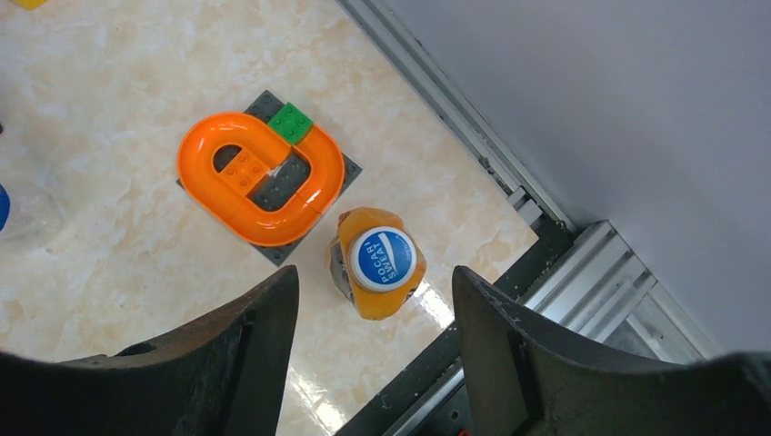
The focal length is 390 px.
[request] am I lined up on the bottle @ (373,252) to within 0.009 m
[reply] no
